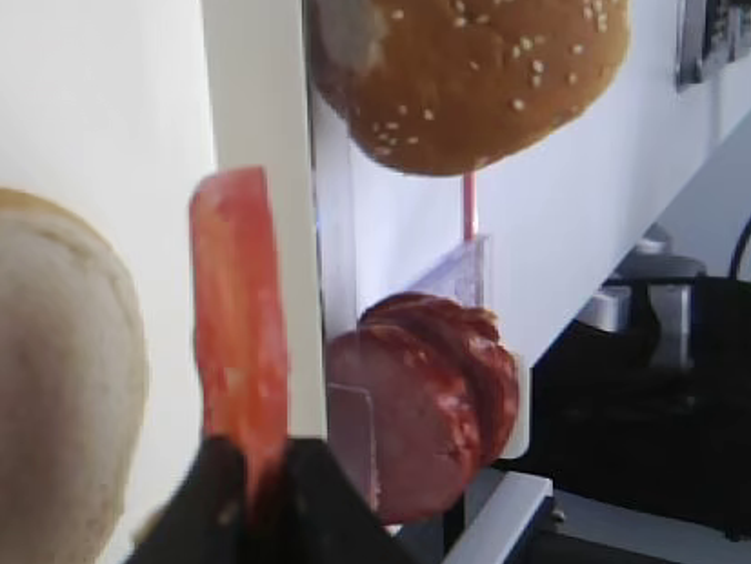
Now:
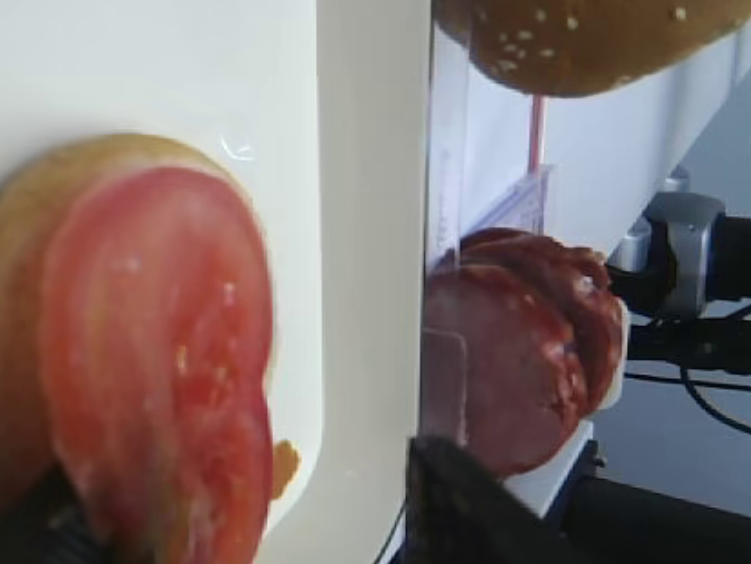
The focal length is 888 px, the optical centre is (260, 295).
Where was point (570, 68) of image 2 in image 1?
[433, 152]
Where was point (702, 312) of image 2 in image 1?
[687, 368]
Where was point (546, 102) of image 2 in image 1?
[472, 177]
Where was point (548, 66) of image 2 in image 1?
[415, 151]
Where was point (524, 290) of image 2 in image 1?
[418, 347]
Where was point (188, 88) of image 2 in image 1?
[83, 180]
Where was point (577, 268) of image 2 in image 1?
[473, 327]
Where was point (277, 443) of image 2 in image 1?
hidden
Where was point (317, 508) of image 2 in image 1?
hidden
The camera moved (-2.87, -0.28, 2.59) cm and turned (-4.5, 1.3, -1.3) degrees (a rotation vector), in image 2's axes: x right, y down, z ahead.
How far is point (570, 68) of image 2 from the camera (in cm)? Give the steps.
Match in image 1: (433, 152)
Lens distortion: small
With the camera's turn undone = (433, 152) rotated by (4.5, -1.3, 1.3) degrees = (419, 84)
Shift in x = 419 - 570 = -151 px
Pixels from centre = 419 - 260 = 159 px
Depth = (focal length · move right - pixels from centre · move ahead) / shift = (888 · (-2.87) - 159 · 2.59) / (-151) = (-2548.56 - 411.81) / (-151) = -2960.37 / (-151) = 19.6 cm
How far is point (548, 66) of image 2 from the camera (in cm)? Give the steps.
Match in image 1: (415, 151)
Lens distortion: small
With the camera's turn undone = (415, 151) rotated by (4.5, -1.3, 1.3) degrees = (401, 82)
Shift in x = 401 - 548 = -147 px
Pixels from centre = 401 - 260 = 141 px
Depth = (focal length · move right - pixels from centre · move ahead) / shift = (888 · (-2.87) - 141 · 2.59) / (-147) = (-2548.56 - 365.19) / (-147) = -2913.75 / (-147) = 19.8 cm
